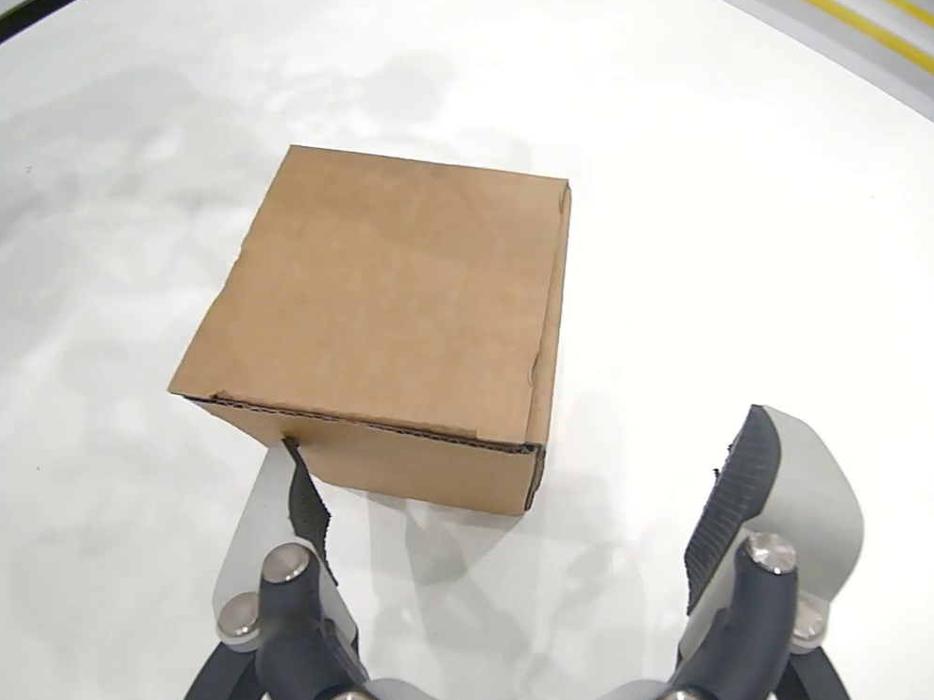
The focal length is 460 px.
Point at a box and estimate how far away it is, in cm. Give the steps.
Pixel: (392, 323)
Endpoints: (211, 304), (557, 350)
Span in the image = √((557 - 211)² + (350 - 304)²) = 349 px
Physical span ≈ 8.4 cm
Distance from the camera = focal length · physical span / span in the image = 460 · 8.4 / 349 = 11.1 cm
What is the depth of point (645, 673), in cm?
16.0
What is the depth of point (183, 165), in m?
0.237
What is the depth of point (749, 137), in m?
0.259
